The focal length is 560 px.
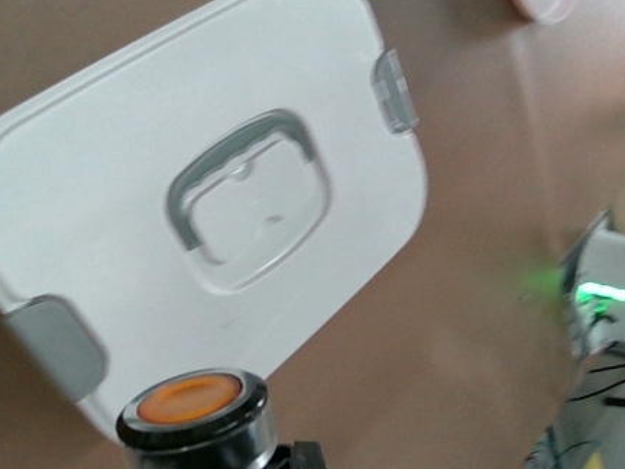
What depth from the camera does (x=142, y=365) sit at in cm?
33.8

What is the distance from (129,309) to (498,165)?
650 millimetres

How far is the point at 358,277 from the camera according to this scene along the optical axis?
452mm

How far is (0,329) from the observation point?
0.42 m

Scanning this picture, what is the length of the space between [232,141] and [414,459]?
58.8cm

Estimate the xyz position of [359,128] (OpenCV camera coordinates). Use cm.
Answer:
(3.6, -8.2, 44.4)

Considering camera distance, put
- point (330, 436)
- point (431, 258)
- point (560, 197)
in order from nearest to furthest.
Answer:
point (330, 436)
point (431, 258)
point (560, 197)

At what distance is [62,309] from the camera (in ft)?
0.99

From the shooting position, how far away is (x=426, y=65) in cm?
71.8

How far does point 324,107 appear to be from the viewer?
41.9cm

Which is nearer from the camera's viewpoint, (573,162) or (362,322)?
(362,322)

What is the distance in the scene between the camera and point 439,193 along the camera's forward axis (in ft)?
2.48

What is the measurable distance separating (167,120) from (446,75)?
0.50 meters

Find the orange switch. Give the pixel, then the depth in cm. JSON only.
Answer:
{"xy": [190, 414], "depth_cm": 12.6}

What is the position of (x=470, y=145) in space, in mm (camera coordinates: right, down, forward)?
(214, -120, 791)

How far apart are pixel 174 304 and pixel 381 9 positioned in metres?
0.46

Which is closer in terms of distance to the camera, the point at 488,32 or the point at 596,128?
the point at 488,32

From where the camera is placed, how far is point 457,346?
32.22 inches
